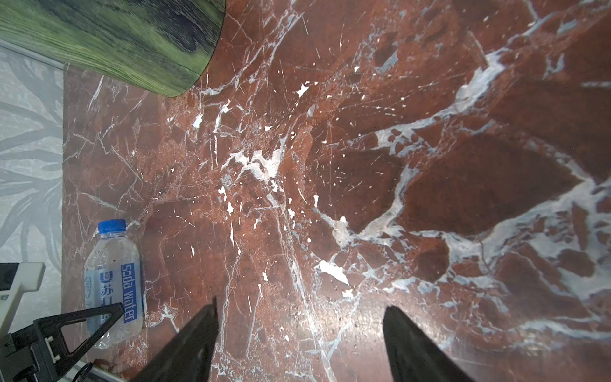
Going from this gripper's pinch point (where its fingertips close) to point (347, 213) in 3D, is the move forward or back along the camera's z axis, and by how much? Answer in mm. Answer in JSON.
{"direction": "forward", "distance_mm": 85}

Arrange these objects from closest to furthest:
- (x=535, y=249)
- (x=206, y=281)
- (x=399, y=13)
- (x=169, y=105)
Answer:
(x=535, y=249), (x=399, y=13), (x=206, y=281), (x=169, y=105)

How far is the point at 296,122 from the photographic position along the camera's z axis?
208 millimetres

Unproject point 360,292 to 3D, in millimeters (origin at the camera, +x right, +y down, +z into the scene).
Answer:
(50, 74, 170)

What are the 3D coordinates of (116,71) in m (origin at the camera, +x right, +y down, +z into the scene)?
(-0.201, -0.125, 0.238)

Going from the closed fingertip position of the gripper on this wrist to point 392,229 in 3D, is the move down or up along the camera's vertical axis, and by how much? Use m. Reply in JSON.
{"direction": "up", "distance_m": 0.024}

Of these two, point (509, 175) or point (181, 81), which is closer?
point (509, 175)

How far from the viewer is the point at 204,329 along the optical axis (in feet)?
0.263

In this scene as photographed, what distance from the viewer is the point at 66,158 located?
54.3 cm

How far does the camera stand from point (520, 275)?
12.6 cm

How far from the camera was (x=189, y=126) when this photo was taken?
29.2 cm

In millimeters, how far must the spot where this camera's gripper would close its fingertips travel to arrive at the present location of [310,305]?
107

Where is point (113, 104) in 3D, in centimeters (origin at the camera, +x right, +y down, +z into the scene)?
(-36.1, -16.2, 42.0)

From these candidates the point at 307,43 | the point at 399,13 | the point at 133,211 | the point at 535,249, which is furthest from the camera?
the point at 133,211

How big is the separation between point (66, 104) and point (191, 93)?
54.9cm

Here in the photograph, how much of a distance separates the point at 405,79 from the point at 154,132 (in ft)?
1.155

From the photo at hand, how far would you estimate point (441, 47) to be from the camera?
0.495ft

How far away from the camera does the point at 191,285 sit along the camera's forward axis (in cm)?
27.5

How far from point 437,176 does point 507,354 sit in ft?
0.348

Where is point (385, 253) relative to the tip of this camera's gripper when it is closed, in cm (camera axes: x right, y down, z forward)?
(6.7, -0.7, 6.8)

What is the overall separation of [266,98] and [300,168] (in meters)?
0.084

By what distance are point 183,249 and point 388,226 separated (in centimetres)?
25.7

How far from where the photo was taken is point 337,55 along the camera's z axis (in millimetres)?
190

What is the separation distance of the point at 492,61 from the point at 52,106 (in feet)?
3.178

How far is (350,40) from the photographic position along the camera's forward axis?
18.5cm

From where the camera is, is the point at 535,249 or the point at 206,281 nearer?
the point at 535,249

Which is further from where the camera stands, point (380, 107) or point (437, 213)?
point (380, 107)
